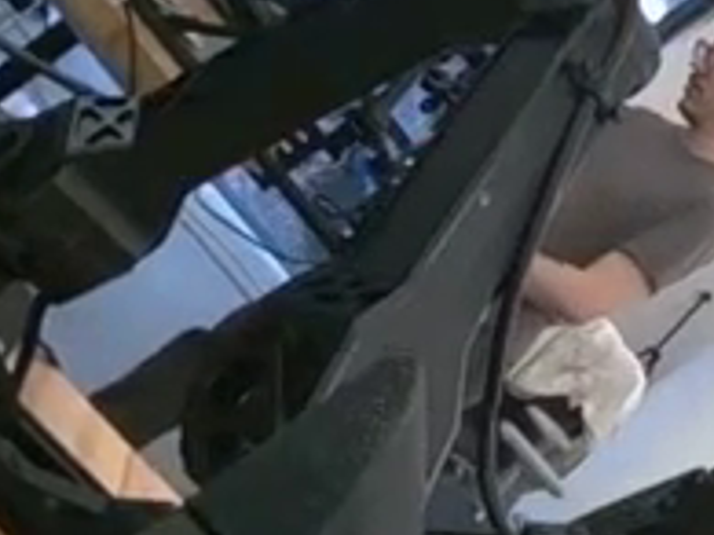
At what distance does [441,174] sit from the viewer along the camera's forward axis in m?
0.41

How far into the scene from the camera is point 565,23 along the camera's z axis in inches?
17.02

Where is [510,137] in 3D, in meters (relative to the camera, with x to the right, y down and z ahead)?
(0.054, -0.045, 0.408)

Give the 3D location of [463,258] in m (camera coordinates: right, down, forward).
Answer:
(0.037, -0.003, 0.399)

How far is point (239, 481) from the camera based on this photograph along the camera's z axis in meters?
0.08

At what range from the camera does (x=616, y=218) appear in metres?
2.14

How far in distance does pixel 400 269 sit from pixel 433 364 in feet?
0.11

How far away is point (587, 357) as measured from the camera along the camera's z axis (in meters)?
3.50

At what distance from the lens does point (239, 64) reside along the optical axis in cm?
54.3

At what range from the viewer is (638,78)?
0.45 m

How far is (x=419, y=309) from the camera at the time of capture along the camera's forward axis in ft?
1.27

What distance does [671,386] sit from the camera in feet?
16.07

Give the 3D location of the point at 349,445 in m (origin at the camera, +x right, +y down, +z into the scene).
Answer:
(0.000, 0.013, 0.086)

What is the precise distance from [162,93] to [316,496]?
0.52 m
